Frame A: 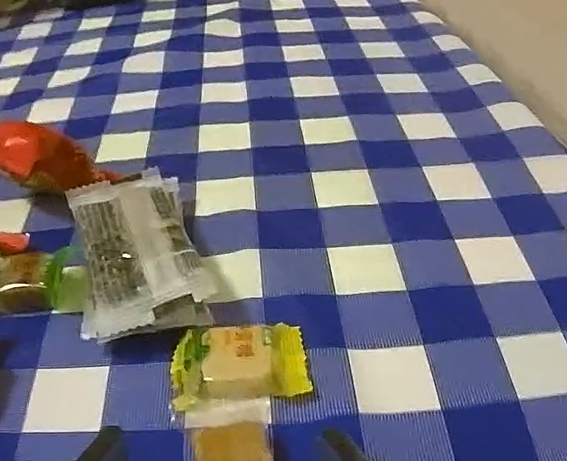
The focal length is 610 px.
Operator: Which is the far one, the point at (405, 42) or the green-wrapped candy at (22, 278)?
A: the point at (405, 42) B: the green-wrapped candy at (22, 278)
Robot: A
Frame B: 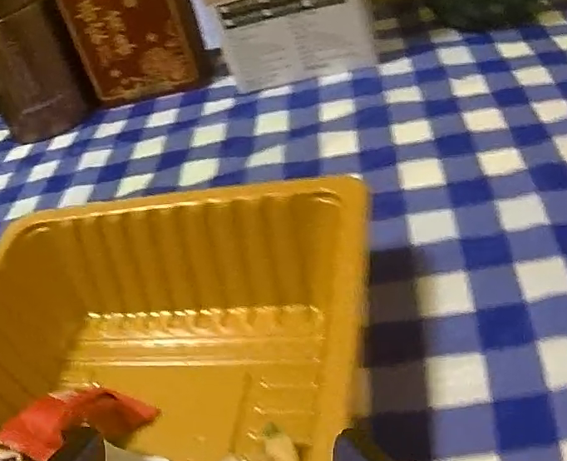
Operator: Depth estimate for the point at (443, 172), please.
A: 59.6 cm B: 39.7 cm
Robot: B
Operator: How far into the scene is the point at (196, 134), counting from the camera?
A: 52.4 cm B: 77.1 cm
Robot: A
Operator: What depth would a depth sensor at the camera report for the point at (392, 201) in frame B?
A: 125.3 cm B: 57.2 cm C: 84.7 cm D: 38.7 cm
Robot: D
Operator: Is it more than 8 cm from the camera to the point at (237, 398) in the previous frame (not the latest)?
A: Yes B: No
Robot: A
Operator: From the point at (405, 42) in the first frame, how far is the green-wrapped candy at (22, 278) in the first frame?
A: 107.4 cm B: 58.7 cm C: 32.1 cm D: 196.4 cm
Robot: C
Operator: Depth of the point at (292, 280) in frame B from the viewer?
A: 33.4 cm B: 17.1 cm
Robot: A
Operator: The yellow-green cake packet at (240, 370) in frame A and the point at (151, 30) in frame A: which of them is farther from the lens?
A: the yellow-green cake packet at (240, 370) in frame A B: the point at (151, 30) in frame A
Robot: B
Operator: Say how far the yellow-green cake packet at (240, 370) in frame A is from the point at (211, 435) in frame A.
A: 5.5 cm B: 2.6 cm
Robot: B
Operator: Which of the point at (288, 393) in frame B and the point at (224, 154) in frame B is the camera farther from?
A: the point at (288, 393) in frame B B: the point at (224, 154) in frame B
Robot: B
